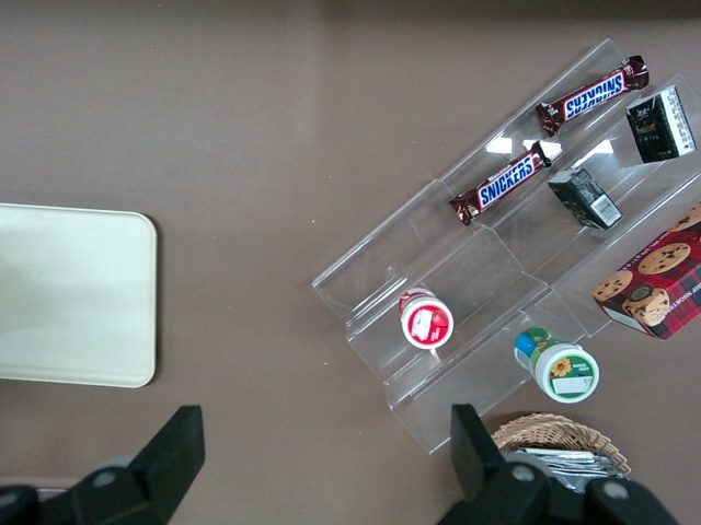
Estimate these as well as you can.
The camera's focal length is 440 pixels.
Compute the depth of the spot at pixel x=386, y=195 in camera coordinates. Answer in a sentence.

The camera is 23.3 inches from the spot at pixel x=386, y=195.

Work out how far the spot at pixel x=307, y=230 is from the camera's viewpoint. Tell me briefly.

Around 23.6 inches.

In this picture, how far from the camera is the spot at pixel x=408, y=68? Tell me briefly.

Somewhere near 22.5 inches.

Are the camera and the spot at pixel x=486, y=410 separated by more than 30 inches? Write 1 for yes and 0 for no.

0

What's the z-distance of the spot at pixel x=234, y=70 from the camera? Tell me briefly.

Somewhere near 22.7 inches.

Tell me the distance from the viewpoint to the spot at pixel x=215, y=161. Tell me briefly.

Roughly 23.3 inches.

